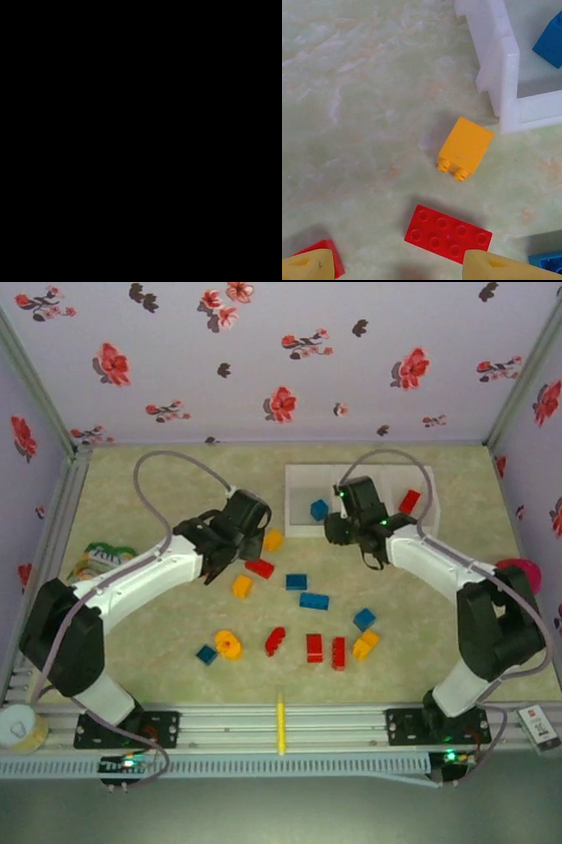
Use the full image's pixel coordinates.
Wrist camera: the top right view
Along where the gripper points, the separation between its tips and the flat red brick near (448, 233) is 8.9 cm.
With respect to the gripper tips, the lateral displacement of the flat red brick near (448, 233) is 4.0 cm right.
